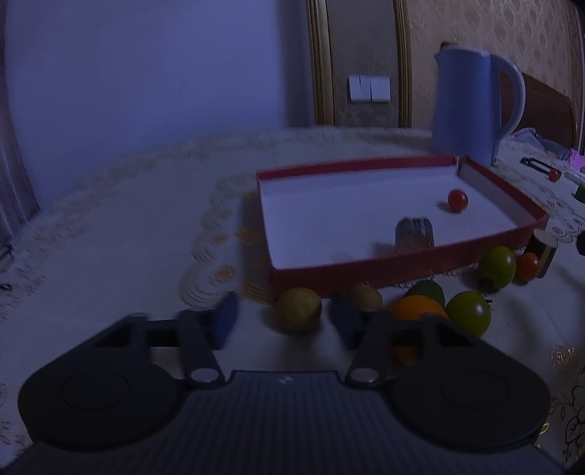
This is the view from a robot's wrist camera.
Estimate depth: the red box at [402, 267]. Approximately 7.3 inches.
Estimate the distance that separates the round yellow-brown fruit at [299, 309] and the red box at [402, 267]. About 3.3 inches, straight-line.
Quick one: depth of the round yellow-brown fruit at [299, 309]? That's 6.4 inches.
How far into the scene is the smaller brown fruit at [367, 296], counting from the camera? Maybe 6.5 inches.
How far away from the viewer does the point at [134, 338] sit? Roughly 2.9 inches from the viewpoint.
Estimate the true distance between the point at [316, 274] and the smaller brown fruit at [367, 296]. Approximately 1.4 inches.
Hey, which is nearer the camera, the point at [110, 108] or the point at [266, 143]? I'd say the point at [266, 143].
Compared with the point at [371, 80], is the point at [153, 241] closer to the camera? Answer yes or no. Yes.
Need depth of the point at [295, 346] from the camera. Its depth is about 6.4 inches.
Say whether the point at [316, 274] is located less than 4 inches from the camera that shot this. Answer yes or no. No.
